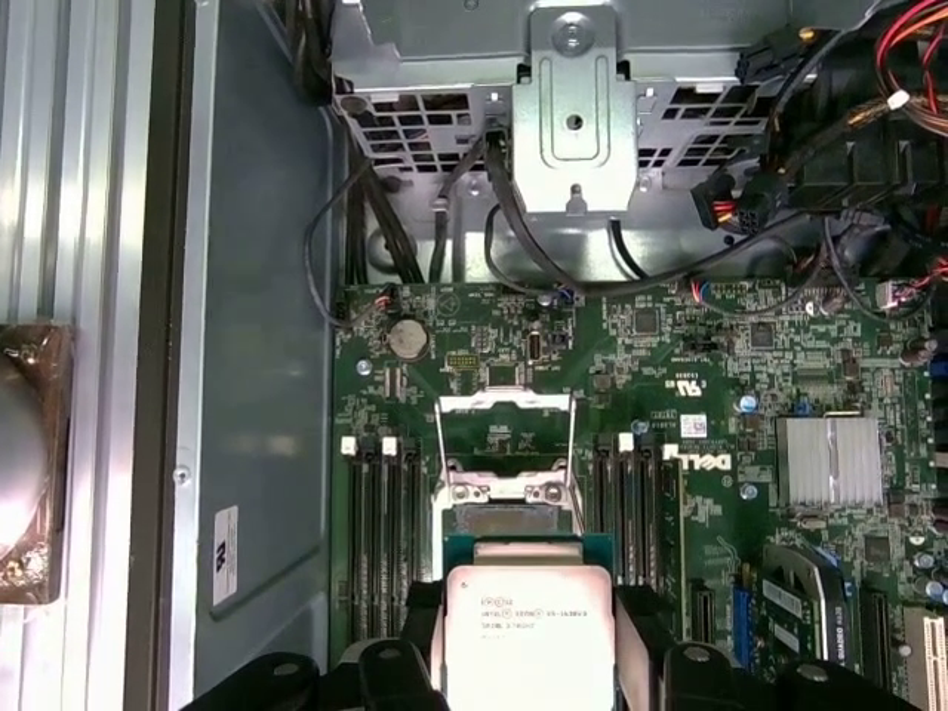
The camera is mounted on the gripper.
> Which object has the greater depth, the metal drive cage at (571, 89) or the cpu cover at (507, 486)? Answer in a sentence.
Depth comparison of the metal drive cage at (571, 89) and the cpu cover at (507, 486): the farther is the cpu cover.
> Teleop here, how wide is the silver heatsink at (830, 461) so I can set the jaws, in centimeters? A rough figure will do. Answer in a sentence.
The true width of the silver heatsink at (830, 461) is 5 cm.
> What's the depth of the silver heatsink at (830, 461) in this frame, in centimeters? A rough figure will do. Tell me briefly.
The depth of the silver heatsink at (830, 461) is 28 cm.
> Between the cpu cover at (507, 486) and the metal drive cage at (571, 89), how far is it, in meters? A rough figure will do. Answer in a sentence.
Measured in 3D, the distance from the metal drive cage at (571, 89) to the cpu cover at (507, 486) is 0.18 m.
